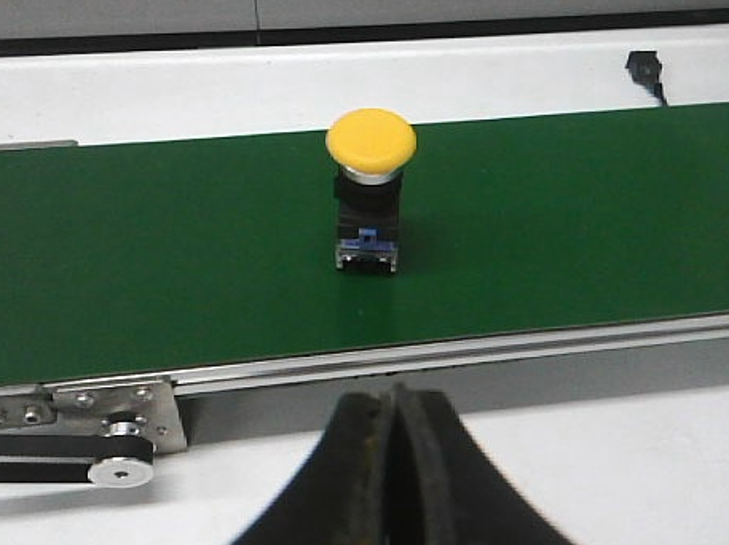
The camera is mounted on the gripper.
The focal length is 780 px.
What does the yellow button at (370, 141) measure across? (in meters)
0.037 meters, roughly.

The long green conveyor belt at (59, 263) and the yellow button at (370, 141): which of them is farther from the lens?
Probably the long green conveyor belt.

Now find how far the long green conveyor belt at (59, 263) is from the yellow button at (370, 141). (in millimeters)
The distance is about 166 millimeters.

